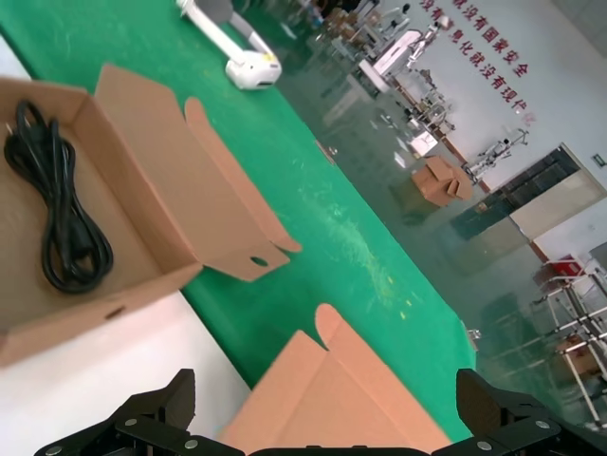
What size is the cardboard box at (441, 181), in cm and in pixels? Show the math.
Physical size ≈ 49.0 cm
Opposite edges: (425, 165), (458, 199)
Apparent size = √((458 − 425)² + (199 − 165)²) = 47 px
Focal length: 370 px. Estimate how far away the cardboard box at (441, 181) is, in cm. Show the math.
Distance from the camera = focal length × physical size ÷ apparent size = 370 × 49.0 ÷ 47 = 385.7 cm
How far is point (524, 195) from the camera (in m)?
5.659
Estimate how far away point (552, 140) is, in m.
5.371
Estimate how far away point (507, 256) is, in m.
5.003
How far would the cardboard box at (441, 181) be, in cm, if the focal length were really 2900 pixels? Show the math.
Distance from the camera = focal length × physical size ÷ apparent size = 2900 × 49.0 ÷ 47 = 3023.4 cm
